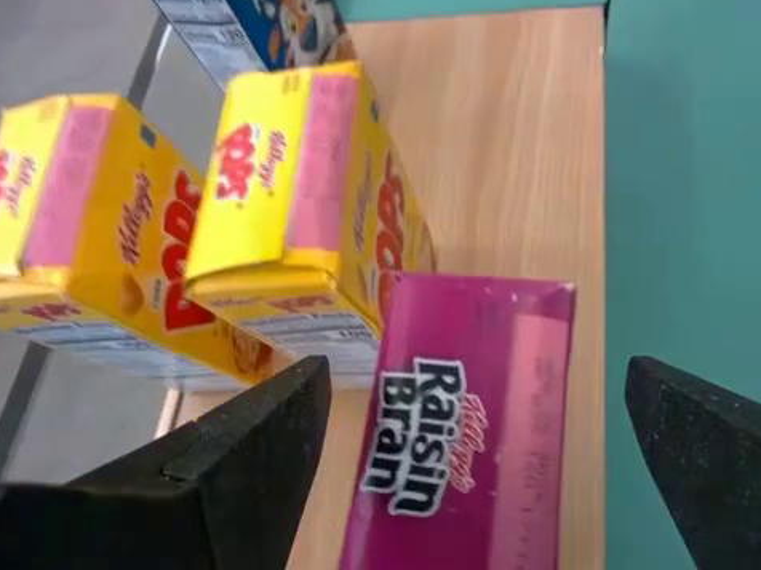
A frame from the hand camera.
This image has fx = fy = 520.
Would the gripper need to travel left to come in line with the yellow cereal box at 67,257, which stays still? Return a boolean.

True

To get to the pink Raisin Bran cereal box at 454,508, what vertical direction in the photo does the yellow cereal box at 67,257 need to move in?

down

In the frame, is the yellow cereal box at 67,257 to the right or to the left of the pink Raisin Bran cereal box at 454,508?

left

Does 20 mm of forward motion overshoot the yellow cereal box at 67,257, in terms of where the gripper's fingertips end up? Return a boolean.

False

